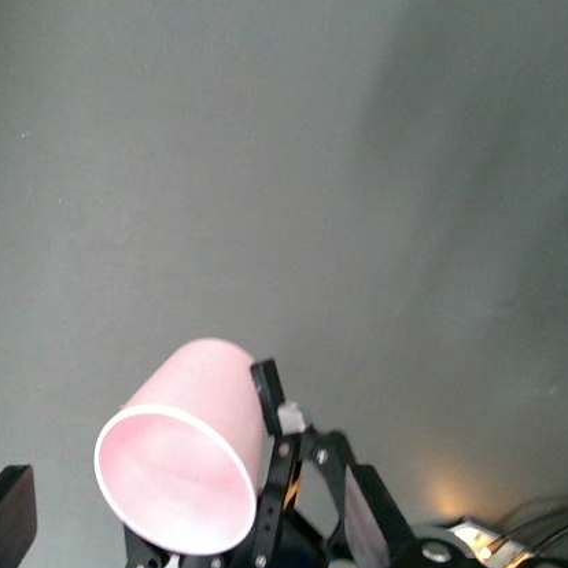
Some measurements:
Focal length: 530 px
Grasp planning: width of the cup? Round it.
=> 7 cm
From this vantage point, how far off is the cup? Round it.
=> 27 cm
